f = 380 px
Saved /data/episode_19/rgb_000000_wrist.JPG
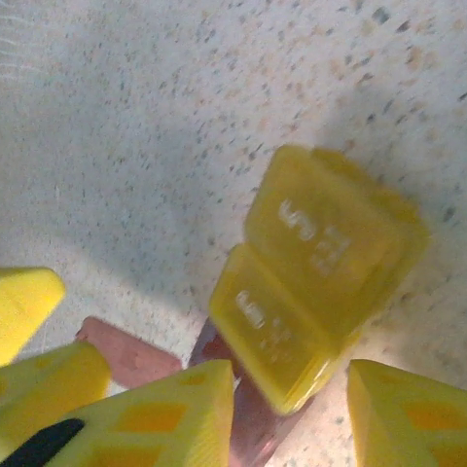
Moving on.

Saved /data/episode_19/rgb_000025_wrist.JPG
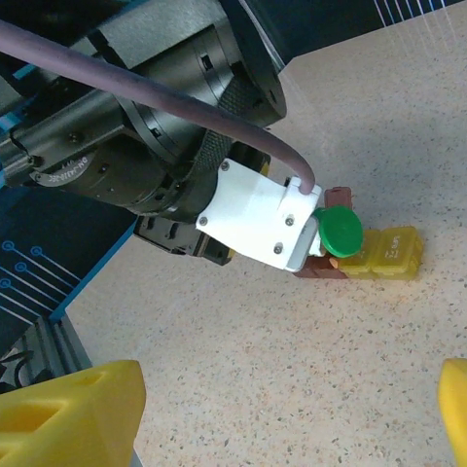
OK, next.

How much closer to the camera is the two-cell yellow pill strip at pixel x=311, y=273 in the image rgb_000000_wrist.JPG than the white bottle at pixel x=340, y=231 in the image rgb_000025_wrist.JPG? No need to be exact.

17 centimeters

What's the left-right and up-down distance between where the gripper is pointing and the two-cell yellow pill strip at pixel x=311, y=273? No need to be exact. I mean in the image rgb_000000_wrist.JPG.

right by 0 centimeters, then up by 3 centimeters

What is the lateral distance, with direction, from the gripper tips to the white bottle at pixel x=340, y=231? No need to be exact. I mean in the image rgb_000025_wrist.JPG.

right by 4 centimeters

